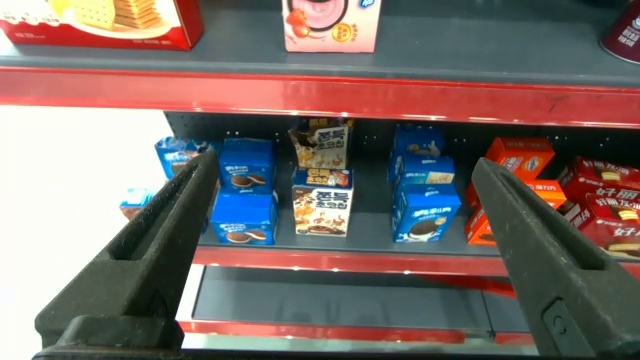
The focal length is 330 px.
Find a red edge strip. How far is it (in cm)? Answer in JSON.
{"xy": [320, 90], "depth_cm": 31.9}
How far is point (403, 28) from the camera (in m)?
0.383
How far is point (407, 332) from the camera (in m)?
0.969
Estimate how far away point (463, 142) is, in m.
0.787
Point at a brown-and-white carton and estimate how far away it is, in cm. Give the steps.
Position in the image: (322, 200)
Edge pixels: (293, 201), (350, 203)
Apparent size = √((350 - 293)² + (203 - 201)²) = 57 px
True size ≈ 10.3 cm
Depth = focal length × true size / apparent size = 330 × 10.3 / 57 = 59.6 cm
